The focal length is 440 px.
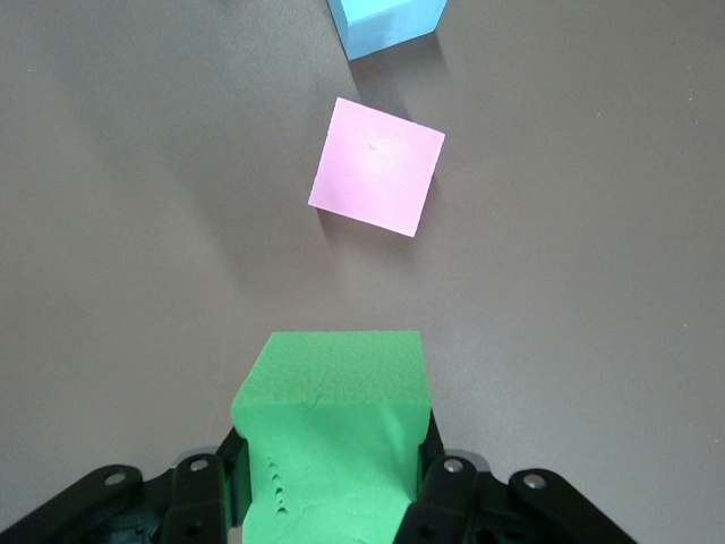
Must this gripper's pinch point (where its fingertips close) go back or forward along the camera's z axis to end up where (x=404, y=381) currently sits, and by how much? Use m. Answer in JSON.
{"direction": "back", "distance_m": 0.033}

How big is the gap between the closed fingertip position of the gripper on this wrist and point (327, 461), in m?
0.040

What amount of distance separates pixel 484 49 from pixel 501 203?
0.337 ft

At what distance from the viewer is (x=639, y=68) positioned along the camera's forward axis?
29.6 centimetres

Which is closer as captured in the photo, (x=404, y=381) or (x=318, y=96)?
(x=404, y=381)

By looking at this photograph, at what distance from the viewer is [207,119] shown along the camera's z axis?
291 mm

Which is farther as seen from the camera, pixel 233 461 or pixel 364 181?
pixel 364 181

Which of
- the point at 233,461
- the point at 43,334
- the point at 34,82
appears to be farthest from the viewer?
the point at 43,334

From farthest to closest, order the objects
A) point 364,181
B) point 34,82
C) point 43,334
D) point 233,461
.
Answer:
1. point 43,334
2. point 34,82
3. point 364,181
4. point 233,461

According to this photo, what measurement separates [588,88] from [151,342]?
352 mm

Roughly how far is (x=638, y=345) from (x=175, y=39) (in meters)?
0.389

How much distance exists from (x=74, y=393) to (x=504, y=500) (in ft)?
1.061

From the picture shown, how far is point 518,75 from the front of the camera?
0.294 meters

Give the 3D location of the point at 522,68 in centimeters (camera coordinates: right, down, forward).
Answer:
(10.5, -14.0, 29.3)

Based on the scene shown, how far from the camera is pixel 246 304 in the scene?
31.1 cm

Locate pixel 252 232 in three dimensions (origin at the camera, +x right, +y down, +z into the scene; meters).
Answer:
(-0.079, -0.030, 0.303)

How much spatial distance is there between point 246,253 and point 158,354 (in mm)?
98

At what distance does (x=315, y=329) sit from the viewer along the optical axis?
31.5cm

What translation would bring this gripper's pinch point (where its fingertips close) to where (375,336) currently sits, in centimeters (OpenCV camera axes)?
(1.4, -4.0, 0.1)

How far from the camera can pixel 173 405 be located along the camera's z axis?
0.320m

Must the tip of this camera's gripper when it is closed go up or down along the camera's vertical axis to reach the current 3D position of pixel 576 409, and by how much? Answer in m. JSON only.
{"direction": "down", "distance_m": 0.039}

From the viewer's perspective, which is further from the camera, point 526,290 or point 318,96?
point 526,290

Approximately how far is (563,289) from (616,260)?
44mm

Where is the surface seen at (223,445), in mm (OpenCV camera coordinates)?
(-41, 49, 127)

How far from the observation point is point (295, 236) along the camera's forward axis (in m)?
0.305

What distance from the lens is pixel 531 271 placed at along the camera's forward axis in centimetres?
31.5

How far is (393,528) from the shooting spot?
0.130 metres
